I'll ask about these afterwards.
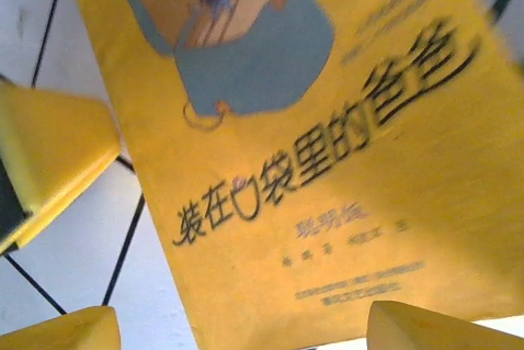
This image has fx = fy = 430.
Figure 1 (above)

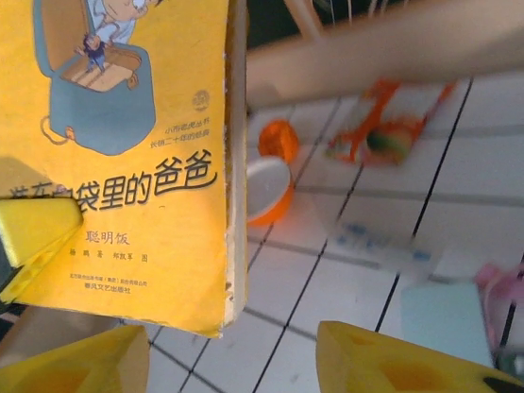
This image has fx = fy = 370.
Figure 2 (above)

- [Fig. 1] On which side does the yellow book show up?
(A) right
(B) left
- (A)
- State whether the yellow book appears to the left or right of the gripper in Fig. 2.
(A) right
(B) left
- (B)
